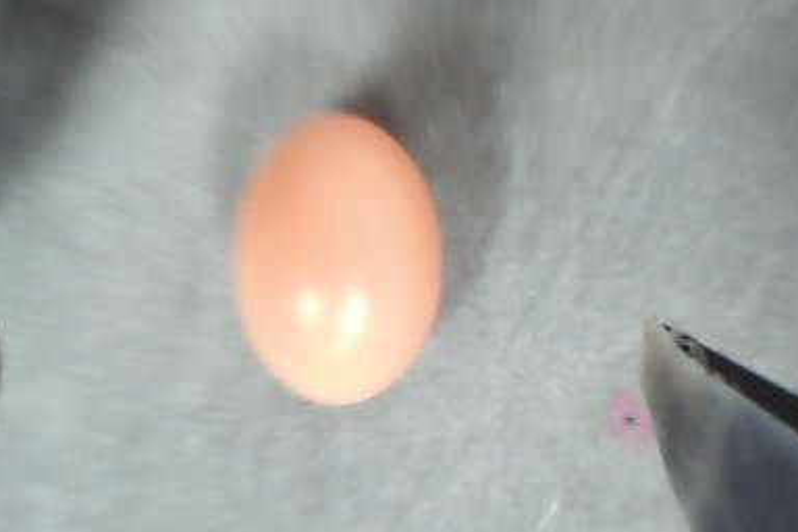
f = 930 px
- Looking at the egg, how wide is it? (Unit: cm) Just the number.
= 4.2
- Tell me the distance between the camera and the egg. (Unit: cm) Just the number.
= 18.1
